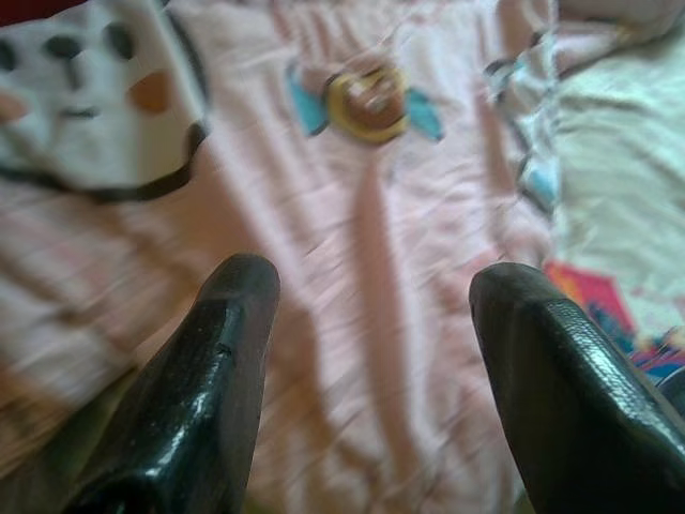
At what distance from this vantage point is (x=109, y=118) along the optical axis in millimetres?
237

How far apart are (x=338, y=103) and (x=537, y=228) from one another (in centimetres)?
17.5

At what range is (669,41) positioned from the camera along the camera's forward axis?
22.21 inches

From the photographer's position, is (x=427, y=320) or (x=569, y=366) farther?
(x=427, y=320)

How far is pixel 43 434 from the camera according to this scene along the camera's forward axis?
0.206 m

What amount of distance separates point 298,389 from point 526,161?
0.834 ft

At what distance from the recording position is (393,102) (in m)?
0.321

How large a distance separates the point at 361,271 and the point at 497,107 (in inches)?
8.32

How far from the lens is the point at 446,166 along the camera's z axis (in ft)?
1.064

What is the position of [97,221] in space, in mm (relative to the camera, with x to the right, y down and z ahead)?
(-130, -19, 229)

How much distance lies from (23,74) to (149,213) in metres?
0.099

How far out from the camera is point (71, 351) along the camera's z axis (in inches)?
8.37

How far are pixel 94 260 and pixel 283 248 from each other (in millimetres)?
98

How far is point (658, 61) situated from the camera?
0.529 metres

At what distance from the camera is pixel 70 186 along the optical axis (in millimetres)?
226

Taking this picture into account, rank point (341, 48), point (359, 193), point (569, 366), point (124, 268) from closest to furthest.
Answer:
point (569, 366), point (124, 268), point (359, 193), point (341, 48)

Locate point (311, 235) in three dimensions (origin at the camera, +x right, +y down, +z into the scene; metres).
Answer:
(-0.018, -0.013, 0.259)

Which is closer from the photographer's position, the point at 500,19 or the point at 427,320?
the point at 427,320

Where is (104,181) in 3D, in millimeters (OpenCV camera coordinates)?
(-127, -40, 230)

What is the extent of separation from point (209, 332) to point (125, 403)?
1.4cm

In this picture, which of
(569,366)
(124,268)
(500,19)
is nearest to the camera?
(569,366)

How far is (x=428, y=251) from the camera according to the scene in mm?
280

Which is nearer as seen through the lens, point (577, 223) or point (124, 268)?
point (124, 268)
